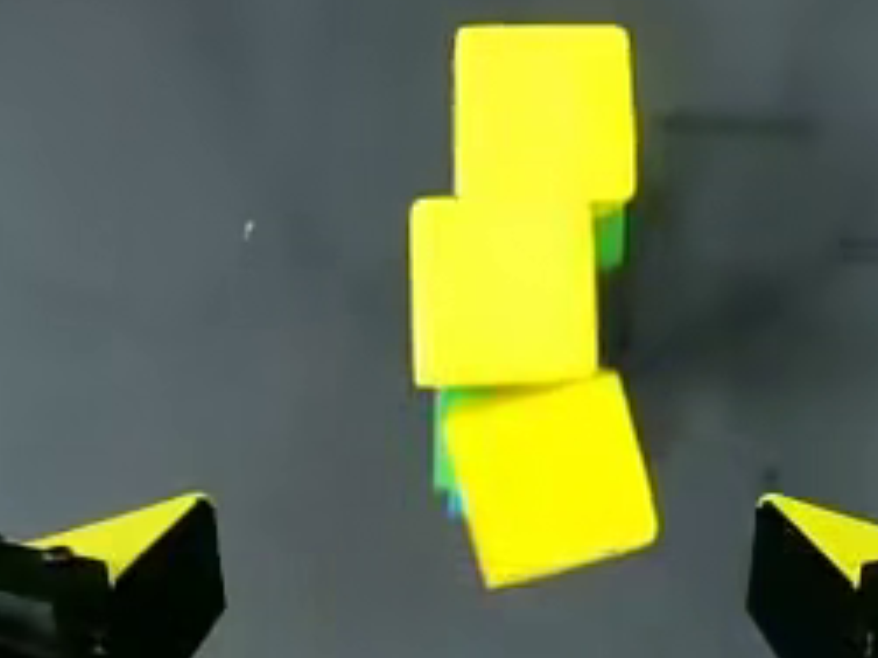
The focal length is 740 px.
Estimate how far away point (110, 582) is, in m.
0.069
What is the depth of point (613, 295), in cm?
21.0
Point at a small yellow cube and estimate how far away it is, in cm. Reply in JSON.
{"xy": [540, 96], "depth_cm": 12.3}
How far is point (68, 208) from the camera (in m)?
0.208
